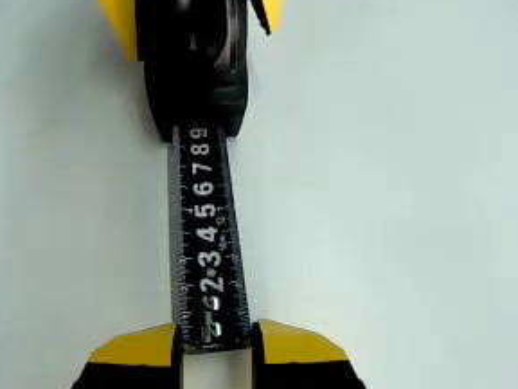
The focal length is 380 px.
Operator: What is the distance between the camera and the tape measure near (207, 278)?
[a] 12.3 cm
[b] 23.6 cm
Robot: a
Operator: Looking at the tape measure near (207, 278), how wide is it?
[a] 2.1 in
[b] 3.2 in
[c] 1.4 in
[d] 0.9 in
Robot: d
